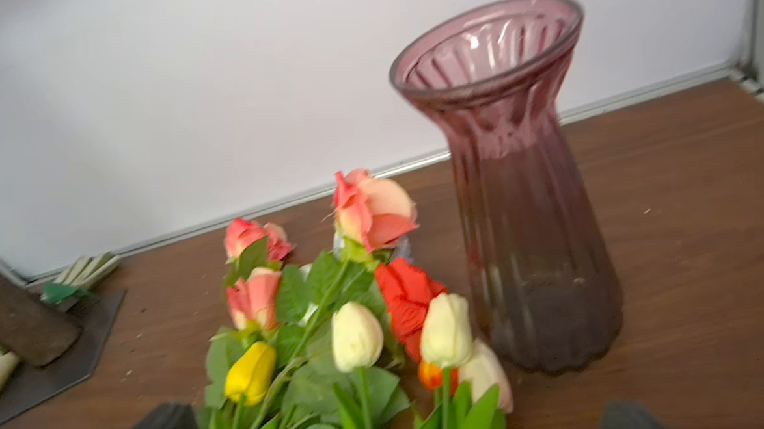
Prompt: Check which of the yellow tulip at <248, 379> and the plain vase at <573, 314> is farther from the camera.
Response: the yellow tulip

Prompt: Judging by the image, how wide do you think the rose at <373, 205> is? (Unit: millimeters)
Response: around 68 mm

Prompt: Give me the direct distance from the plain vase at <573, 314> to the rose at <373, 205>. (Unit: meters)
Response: around 0.170 m

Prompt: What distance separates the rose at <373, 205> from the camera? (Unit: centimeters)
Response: around 37.3 cm

